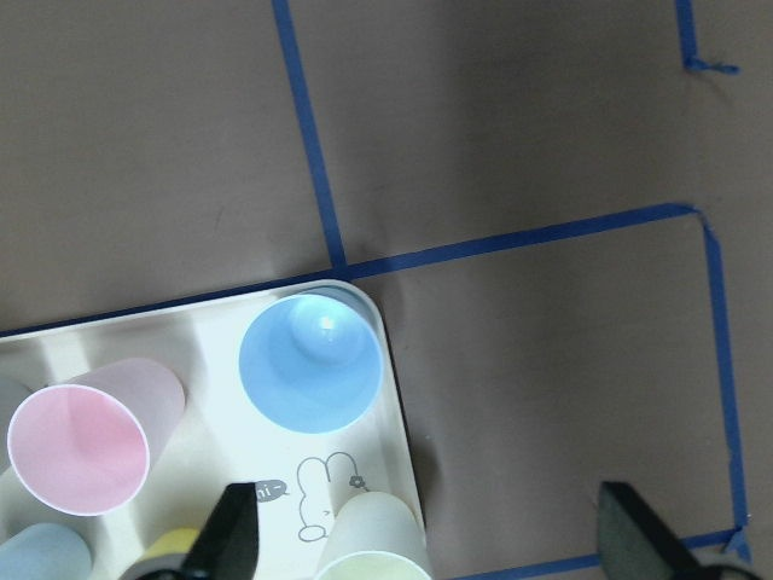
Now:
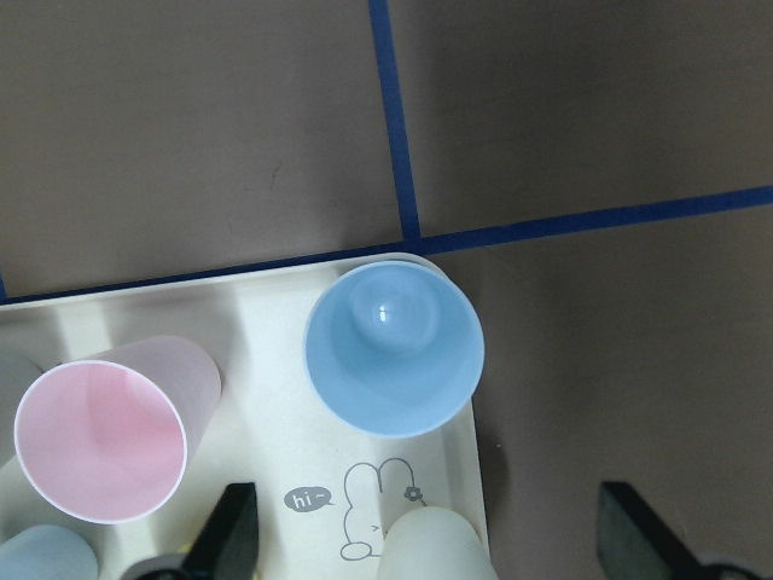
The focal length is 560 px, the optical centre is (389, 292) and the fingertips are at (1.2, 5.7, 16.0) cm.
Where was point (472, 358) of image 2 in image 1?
[378, 370]
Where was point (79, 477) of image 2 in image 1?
[64, 479]
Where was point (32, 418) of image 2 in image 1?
[22, 432]
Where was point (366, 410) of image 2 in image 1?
[299, 414]
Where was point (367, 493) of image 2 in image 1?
[318, 483]
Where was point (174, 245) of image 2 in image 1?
[137, 281]
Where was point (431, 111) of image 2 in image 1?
[347, 160]
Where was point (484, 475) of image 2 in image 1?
[416, 464]
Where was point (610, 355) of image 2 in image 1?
[516, 357]
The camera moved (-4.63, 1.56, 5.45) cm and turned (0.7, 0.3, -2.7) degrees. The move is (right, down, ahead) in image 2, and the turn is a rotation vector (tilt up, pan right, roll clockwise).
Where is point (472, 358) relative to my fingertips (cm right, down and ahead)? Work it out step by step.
Same point in image 1: (378, 370)
Lens distortion: small
Corrected for the turn = (378, 370) rotated by (-0.7, -0.3, 2.7) degrees = (371, 376)
Shift in x = 371 - 472 = -101 px
Pixels from centre = 371 - 389 = -18 px
Depth = (focal length * move right - pixels from centre * move ahead) / shift = (560 * (-4.63) - (-18) * 5.45) / (-101) = (-2592.8 - (-98.1)) / (-101) = -2494.7 / (-101) = 24.7 cm
Right of the camera = (x - centre x) * depth / focal length = (472 - 389) * 24.7 / 560 = 3.7 cm
Down from the camera = (y - centre y) * depth / focal length = (358 - 292) * 24.7 / 560 = 2.9 cm
From the fingertips = (right, down, depth) - fingertips = (3.7, 2.9, 24.7) - (1.2, 5.7, 16.0) = (2.5, -2.8, 8.7) cm
Would the fingertips close on that exact spot? no
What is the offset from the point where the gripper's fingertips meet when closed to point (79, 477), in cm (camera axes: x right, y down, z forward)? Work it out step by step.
Same point in image 1: (64, 479)
Lens distortion: small
Corrected for the turn = (64, 479) rotated by (-0.7, -0.3, 2.7) degrees = (50, 471)
Shift in x = 50 - 79 = -29 px
Pixels from centre = 50 - 389 = -339 px
Depth = (focal length * move right - pixels from centre * move ahead) / shift = (560 * (-4.63) - (-339) * 5.45) / (-29) = (-2592.8 - (-1847.55)) / (-29) = -745.25 / (-29) = 25.7 cm
Right of the camera = (x - centre x) * depth / focal length = (79 - 389) * 25.7 / 560 = -14.2 cm
Down from the camera = (y - centre y) * depth / focal length = (477 - 292) * 25.7 / 560 = 8.5 cm
From the fingertips = (right, down, depth) - fingertips = (-14.2, 8.5, 25.7) - (1.2, 5.7, 16.0) = (-15.4, 2.8, 9.7) cm
Would the fingertips close on that exact spot? no
